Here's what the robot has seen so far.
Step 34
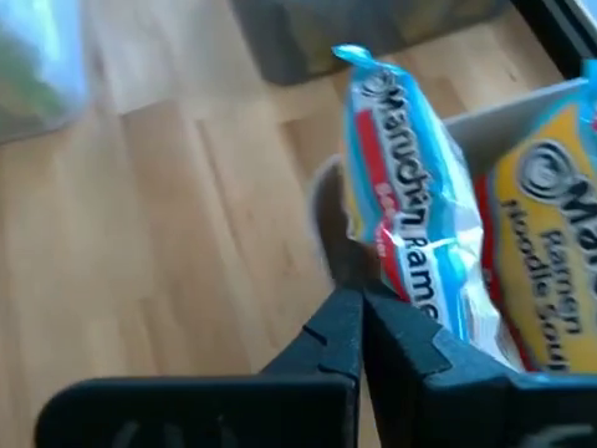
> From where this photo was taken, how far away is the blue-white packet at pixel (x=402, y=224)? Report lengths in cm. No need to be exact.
10
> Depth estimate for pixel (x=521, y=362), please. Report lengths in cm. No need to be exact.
15
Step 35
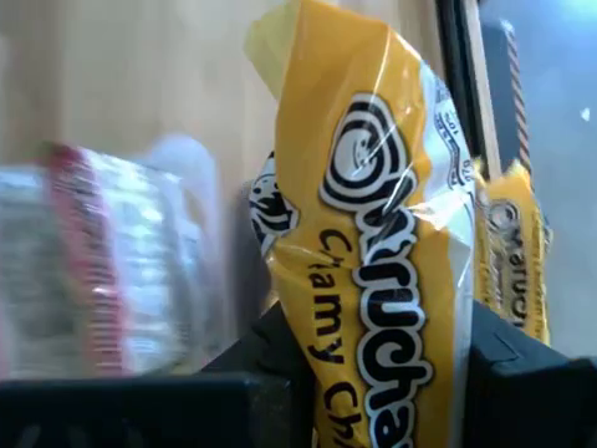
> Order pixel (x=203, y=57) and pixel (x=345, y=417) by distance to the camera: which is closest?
pixel (x=345, y=417)
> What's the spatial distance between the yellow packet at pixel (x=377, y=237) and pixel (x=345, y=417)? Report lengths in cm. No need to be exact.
3
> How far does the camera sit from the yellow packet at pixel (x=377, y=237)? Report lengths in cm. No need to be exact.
6
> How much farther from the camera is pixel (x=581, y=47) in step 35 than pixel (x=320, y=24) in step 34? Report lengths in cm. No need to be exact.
119
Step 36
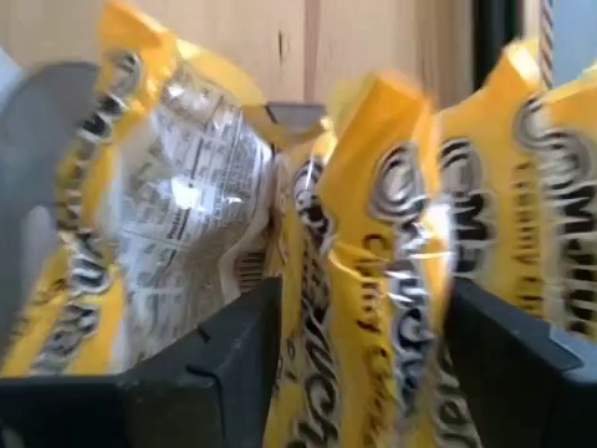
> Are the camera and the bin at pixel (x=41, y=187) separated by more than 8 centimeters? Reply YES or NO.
YES
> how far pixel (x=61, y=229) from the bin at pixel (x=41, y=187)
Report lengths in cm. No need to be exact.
10
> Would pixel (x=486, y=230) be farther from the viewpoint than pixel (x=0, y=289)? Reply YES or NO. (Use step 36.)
NO
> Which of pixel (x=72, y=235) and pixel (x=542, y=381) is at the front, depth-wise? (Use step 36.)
pixel (x=542, y=381)
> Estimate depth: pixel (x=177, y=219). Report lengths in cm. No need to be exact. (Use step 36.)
12
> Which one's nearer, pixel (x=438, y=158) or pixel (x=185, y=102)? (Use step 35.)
pixel (x=438, y=158)
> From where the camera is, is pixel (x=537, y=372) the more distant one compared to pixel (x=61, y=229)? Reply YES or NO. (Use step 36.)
NO
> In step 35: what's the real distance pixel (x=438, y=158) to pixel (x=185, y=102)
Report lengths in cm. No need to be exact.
31
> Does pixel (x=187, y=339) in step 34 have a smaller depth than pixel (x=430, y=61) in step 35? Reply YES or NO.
YES
